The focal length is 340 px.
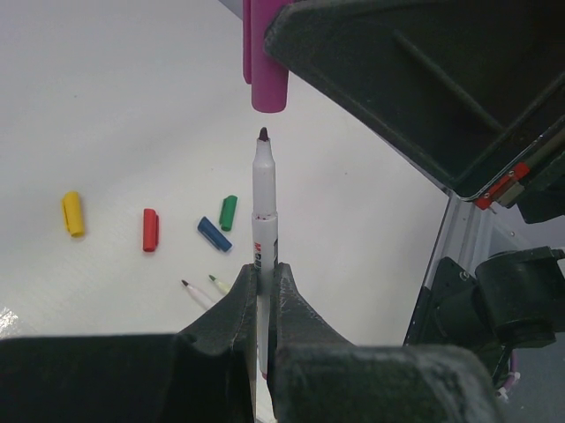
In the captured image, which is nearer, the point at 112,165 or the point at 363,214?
the point at 112,165

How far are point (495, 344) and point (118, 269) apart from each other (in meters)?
0.391

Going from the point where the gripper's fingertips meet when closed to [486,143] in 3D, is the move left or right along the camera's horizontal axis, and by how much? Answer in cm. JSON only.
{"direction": "right", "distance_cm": 7.6}

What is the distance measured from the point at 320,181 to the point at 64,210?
29.9 cm

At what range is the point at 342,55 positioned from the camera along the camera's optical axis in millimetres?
94

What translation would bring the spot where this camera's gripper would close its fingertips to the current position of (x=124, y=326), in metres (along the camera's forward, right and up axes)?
(0.129, -0.124, -0.066)

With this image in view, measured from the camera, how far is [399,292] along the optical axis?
430 millimetres

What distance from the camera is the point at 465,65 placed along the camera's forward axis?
0.335 feet

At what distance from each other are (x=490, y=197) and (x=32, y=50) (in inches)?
18.34

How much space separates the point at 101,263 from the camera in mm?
294

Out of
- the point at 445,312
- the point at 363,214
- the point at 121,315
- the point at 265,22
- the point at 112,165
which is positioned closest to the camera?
the point at 265,22

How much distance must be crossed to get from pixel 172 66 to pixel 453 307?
467mm

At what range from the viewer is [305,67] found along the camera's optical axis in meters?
0.094

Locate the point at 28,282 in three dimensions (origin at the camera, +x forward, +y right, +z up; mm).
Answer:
(264, -201, -53)

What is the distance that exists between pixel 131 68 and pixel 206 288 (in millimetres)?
294

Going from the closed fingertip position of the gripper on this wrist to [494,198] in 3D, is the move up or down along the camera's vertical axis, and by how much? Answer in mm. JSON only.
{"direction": "up", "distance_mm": 30}

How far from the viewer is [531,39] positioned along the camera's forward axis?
10.1cm

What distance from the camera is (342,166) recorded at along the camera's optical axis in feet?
1.659

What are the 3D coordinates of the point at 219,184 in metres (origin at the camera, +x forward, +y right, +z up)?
(0.391, -0.077, 0.034)

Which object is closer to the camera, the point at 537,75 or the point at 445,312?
the point at 537,75

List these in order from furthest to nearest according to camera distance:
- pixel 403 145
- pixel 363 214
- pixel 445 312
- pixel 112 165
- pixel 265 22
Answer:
1. pixel 363 214
2. pixel 445 312
3. pixel 112 165
4. pixel 403 145
5. pixel 265 22

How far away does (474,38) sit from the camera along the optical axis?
9.8 cm

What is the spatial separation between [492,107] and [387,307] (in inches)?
13.28

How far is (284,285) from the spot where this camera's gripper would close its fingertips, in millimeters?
28

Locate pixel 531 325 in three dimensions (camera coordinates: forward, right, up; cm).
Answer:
(31.4, 22.7, -10.3)

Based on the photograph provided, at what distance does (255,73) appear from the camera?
0.326ft

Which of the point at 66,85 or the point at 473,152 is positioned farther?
the point at 66,85
